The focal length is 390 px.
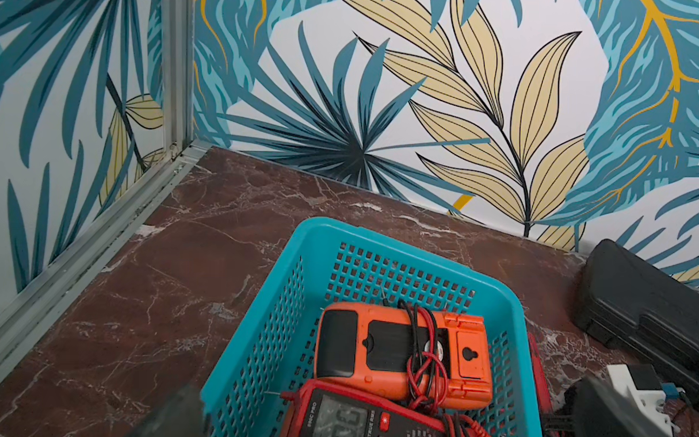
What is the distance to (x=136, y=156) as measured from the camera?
63.4 cm

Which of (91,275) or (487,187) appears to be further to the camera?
(487,187)

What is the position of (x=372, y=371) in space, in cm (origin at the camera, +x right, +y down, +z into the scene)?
(2.3, 12.5, 35.6)

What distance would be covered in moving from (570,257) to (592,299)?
0.581ft

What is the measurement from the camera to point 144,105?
606 mm

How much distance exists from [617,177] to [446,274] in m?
0.445

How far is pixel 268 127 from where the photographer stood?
68.7 cm

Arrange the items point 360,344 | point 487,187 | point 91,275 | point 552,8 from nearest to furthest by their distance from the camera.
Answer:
point 360,344, point 91,275, point 552,8, point 487,187

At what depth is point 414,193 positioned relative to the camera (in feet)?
2.364

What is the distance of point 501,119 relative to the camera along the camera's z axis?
61.7 centimetres

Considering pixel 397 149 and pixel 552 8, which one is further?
pixel 397 149

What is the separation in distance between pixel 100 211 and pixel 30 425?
300mm

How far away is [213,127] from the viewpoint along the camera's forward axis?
2.307 feet

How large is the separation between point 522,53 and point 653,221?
1.375 feet

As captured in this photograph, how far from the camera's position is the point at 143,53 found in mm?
563

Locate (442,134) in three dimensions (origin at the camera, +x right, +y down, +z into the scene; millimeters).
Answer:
(163, -138, 647)

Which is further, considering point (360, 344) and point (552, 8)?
point (552, 8)

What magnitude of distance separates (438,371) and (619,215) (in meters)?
0.561

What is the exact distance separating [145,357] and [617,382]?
0.480m

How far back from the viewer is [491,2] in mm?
521

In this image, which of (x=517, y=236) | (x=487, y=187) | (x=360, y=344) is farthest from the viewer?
(x=517, y=236)

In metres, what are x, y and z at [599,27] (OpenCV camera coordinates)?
(0.373, -0.267, 0.516)

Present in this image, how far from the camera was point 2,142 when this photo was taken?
1.303 ft
